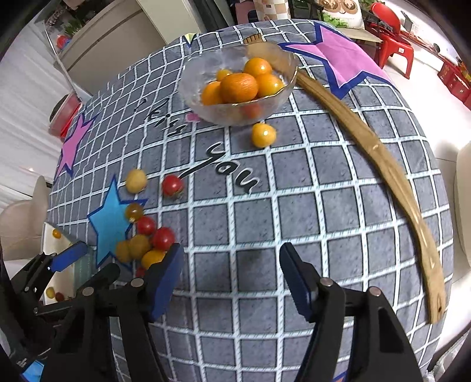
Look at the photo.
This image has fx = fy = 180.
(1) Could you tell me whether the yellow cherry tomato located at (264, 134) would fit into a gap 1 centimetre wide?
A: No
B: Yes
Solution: A
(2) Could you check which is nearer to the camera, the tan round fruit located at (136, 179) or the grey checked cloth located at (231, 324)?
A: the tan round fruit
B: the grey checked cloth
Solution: B
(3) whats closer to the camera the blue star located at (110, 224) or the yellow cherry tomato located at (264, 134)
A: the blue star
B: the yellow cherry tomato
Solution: B
